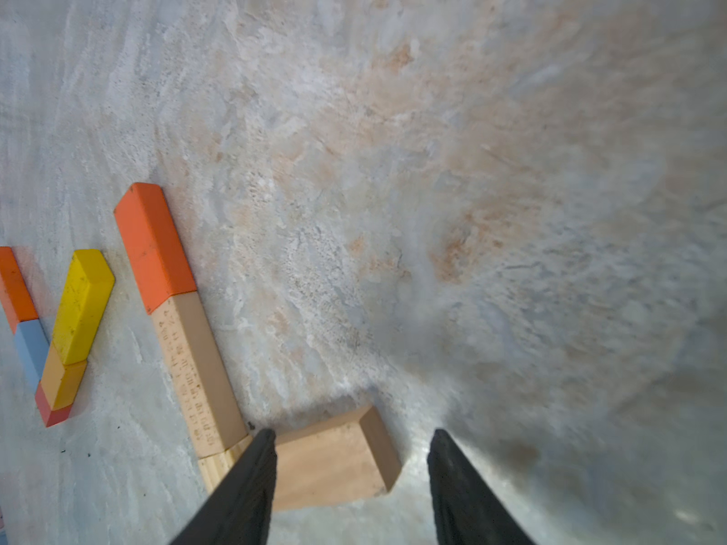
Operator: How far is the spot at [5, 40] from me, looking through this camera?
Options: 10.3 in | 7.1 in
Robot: 10.3 in
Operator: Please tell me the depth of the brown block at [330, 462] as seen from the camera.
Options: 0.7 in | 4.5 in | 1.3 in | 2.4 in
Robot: 4.5 in
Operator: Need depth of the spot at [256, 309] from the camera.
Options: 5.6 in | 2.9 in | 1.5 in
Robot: 5.6 in
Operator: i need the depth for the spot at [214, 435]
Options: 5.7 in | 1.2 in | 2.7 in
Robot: 5.7 in
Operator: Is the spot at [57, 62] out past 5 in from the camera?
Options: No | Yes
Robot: Yes
